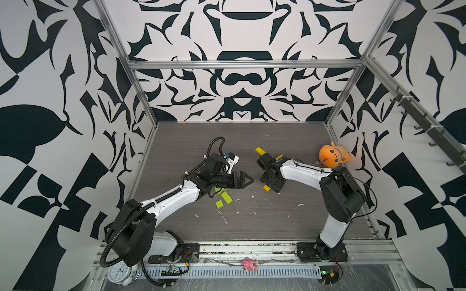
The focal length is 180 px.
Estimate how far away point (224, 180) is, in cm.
71.1
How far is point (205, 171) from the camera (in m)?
0.663
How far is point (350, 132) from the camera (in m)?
1.062
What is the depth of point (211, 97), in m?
1.114
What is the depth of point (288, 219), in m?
0.847
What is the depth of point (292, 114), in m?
1.231
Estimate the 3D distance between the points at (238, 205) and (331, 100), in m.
0.849
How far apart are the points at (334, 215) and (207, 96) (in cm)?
88.8
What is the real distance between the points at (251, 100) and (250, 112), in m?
0.100
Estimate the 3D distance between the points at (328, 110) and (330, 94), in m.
0.138
